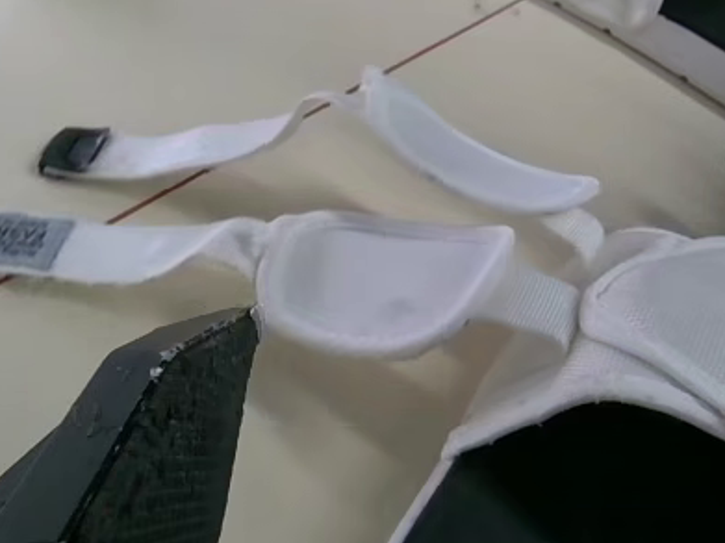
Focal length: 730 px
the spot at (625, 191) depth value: 29.8 centimetres
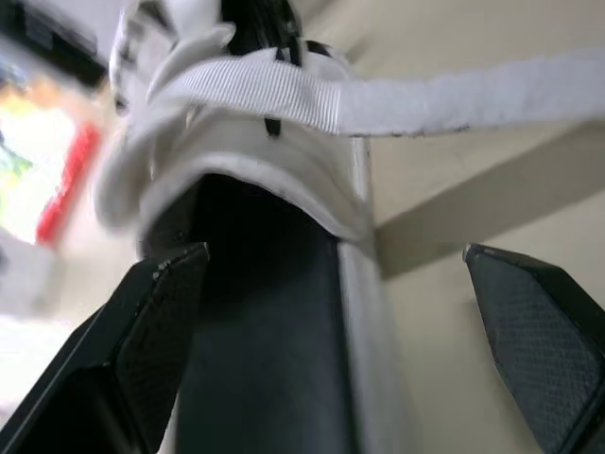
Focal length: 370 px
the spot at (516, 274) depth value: 7.6 centimetres
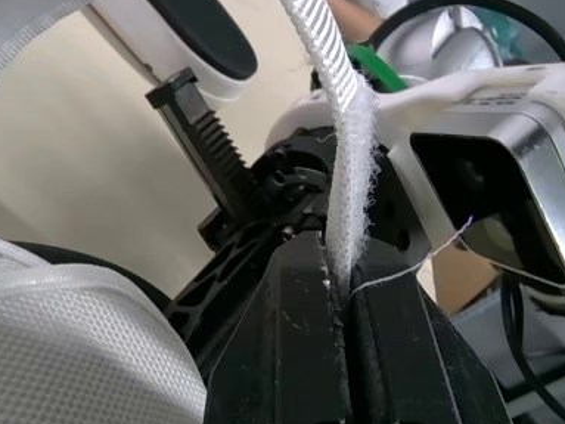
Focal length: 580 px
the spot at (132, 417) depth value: 9.8 centimetres
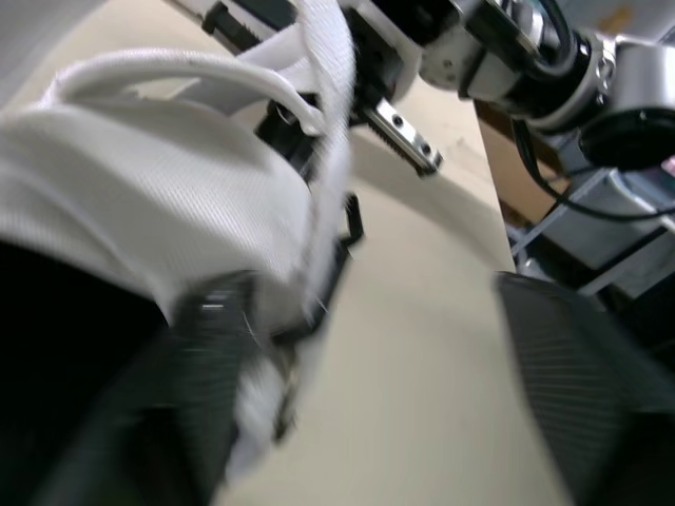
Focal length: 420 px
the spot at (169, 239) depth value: 8.9 centimetres
